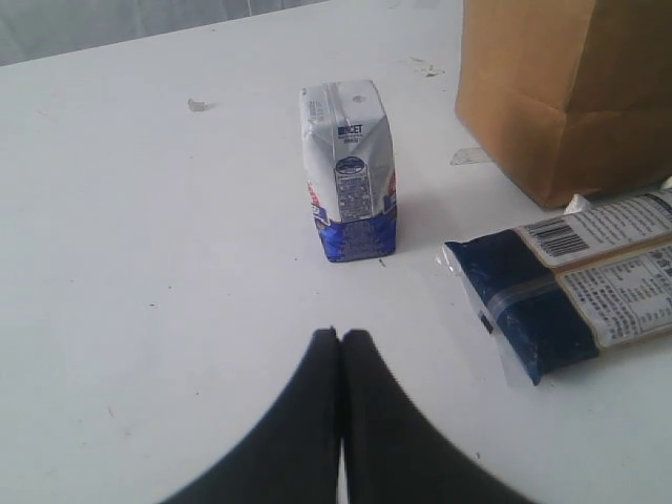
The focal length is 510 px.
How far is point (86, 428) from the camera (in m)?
0.262
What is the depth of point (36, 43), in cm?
71.0
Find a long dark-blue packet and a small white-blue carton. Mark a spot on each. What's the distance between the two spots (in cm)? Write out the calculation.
Long dark-blue packet: at (572, 289), depth ≈ 26.5 cm
Small white-blue carton: at (351, 174), depth ≈ 28.3 cm
Difference across the image ≈ 12.7 cm
Depth difference = 28.3 - 26.5 = 1.8 cm
Distance = sqrt(difference across the image^2 + depth difference^2) = sqrt(12.7^2 + 1.8^2) = 12.8 cm
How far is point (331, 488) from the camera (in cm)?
6.2
